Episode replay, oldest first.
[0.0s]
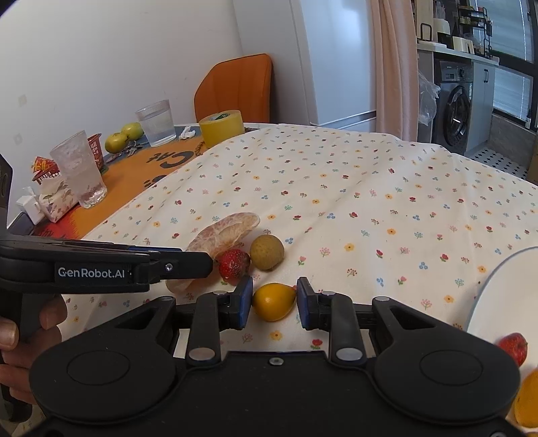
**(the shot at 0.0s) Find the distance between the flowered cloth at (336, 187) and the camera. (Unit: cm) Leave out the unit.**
26.5

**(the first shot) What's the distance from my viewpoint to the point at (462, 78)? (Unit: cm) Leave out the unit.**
109.7

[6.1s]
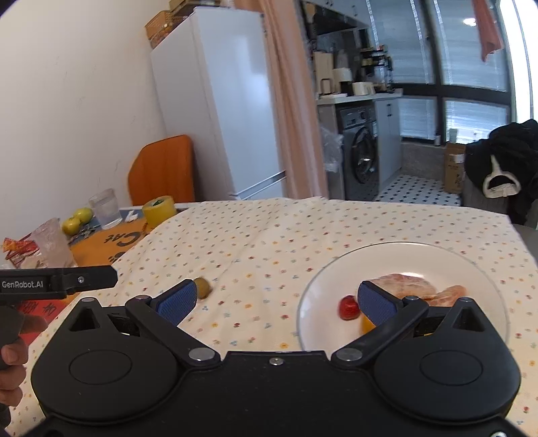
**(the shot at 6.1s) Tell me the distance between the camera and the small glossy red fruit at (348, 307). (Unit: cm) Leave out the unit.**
22.8

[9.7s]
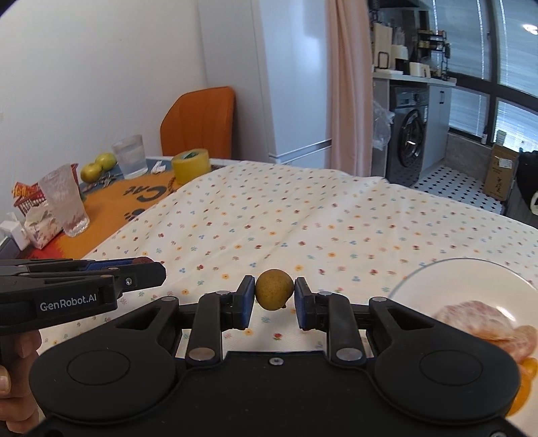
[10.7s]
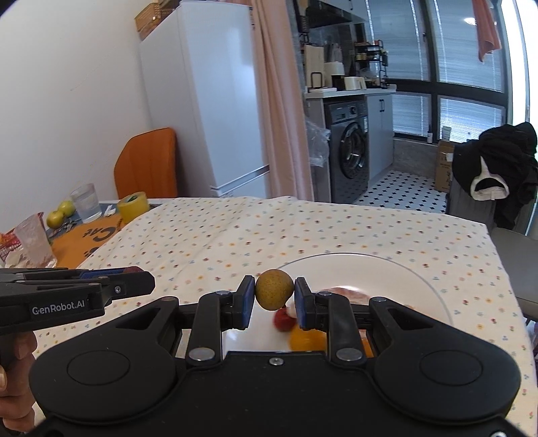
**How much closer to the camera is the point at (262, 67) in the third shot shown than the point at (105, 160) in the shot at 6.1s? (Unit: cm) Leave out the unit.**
27.8

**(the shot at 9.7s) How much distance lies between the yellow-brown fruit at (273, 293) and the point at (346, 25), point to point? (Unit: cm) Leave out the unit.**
117.9

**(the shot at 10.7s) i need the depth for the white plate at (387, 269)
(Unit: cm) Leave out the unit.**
25.2

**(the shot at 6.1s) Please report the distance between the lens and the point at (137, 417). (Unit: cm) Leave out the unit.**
3.2

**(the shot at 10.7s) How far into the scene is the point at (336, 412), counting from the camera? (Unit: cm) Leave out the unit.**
3.8

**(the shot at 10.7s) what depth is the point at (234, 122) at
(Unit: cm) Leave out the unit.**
103.1

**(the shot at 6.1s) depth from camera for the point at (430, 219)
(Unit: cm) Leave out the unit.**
37.6

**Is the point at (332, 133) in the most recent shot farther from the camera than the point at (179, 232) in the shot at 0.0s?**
Yes.

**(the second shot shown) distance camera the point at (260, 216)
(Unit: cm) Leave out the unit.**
49.4

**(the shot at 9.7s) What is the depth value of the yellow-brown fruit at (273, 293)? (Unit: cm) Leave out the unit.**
13.1

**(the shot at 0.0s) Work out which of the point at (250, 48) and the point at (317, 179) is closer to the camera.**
point at (317, 179)

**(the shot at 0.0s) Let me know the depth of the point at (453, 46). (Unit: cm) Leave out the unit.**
102.9

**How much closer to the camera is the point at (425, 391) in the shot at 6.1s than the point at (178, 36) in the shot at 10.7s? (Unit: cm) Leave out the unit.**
71.7

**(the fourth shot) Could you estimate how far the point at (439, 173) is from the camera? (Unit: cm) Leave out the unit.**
191.8

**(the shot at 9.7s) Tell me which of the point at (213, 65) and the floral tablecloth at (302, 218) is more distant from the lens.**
point at (213, 65)

